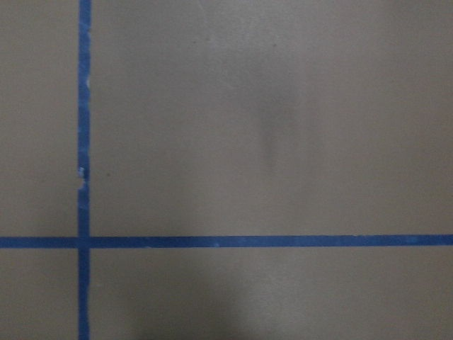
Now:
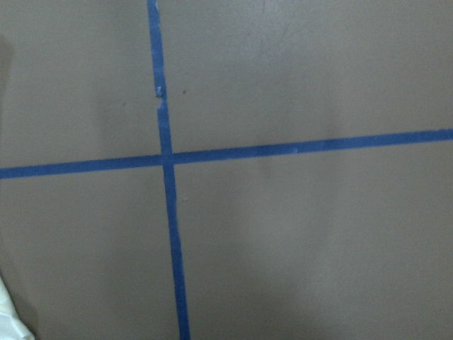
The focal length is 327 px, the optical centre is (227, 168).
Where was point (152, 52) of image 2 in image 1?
[78, 130]
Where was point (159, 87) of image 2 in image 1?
[82, 168]
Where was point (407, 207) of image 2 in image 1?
[321, 309]
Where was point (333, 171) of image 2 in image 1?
[253, 268]
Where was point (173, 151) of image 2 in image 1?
[91, 234]
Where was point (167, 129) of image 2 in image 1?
[86, 211]
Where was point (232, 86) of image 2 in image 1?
[159, 174]
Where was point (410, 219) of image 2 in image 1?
[322, 321]
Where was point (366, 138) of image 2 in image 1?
[288, 239]
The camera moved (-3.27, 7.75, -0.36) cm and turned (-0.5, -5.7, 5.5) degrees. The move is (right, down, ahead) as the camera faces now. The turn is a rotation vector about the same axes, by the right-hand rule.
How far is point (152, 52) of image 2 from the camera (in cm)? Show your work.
In image 1: (78, 130)
Lens distortion: small
Corrected for the turn = (78, 130) rotated by (0.5, 5.7, -5.5) degrees = (113, 141)
Disparity in y = 141 − 52 = 89 px
Pixels from centre = 141 − 168 = -27 px
Depth = (focal length × move down − pixels from centre × move ahead) / disparity = (327 × 7.75 − (-27) × (-0.36)) / 89 = (2534.25 − 9.72) / 89 = 2524.53 / 89 = 28.4 cm
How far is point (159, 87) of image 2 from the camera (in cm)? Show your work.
In image 1: (82, 168)
Lens distortion: small
Corrected for the turn = (82, 168) rotated by (0.5, 5.7, -5.5) degrees = (120, 177)
Disparity in y = 177 − 87 = 90 px
Pixels from centre = 177 − 168 = 9 px
Depth = (focal length × move down − pixels from centre × move ahead) / disparity = (327 × 7.75 − 9 × (-0.36)) / 90 = (2534.25 − (-3.24)) / 90 = 2537.49 / 90 = 28.2 cm
